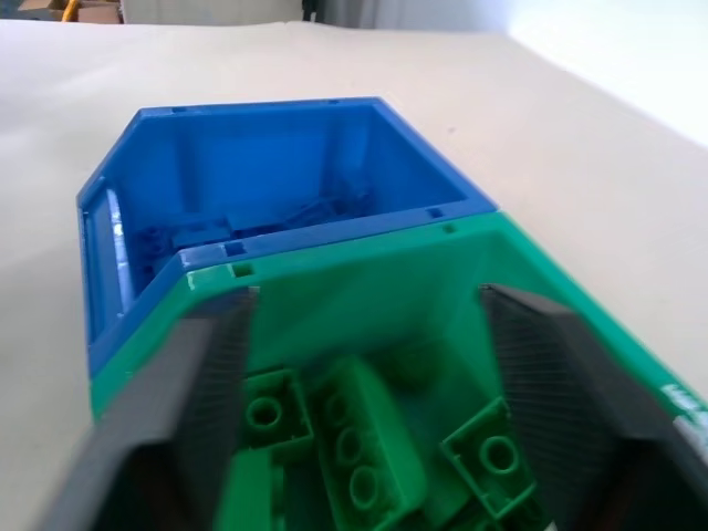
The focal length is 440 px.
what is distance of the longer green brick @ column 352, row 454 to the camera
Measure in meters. 0.16 meters.
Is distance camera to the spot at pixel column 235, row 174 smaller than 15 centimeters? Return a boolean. False
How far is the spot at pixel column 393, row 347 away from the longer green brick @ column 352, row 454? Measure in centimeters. 6 centimeters.
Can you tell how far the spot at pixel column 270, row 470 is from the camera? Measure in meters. 0.14 meters.
